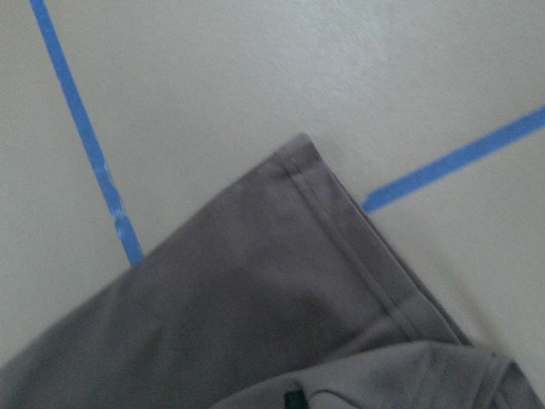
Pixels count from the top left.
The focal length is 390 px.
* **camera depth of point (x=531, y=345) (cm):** 20
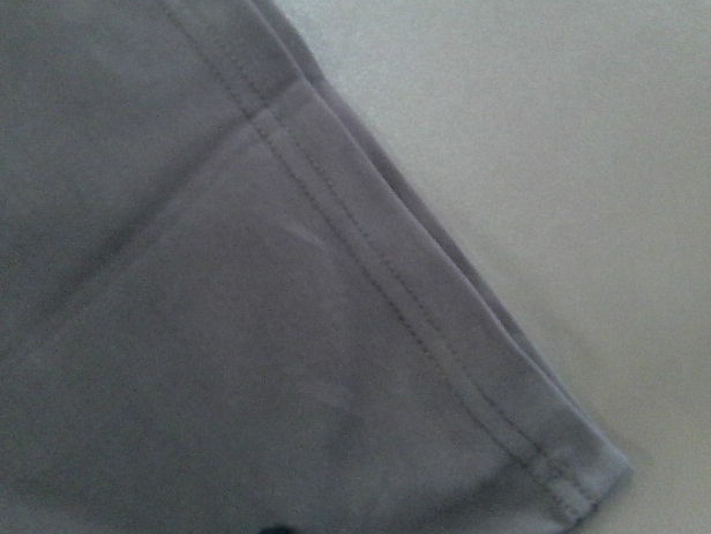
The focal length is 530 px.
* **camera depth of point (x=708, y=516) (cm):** 14
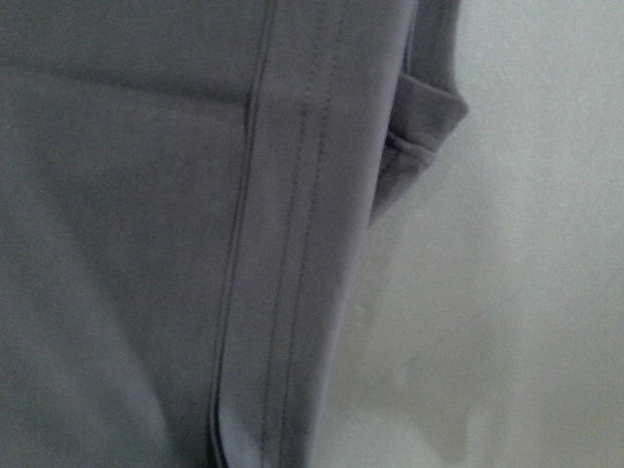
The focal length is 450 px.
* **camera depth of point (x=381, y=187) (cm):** 14
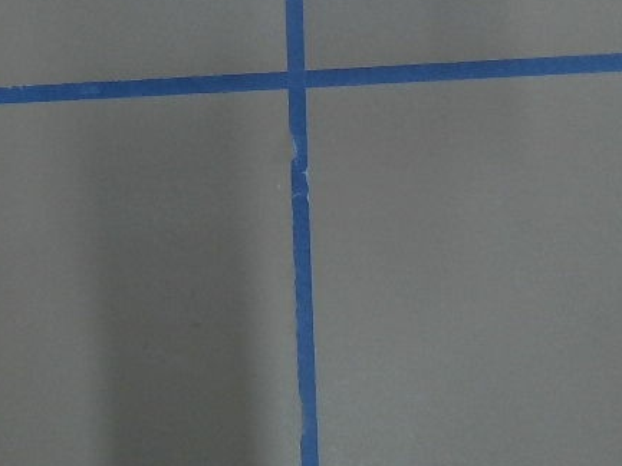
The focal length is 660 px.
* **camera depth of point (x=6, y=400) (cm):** 39
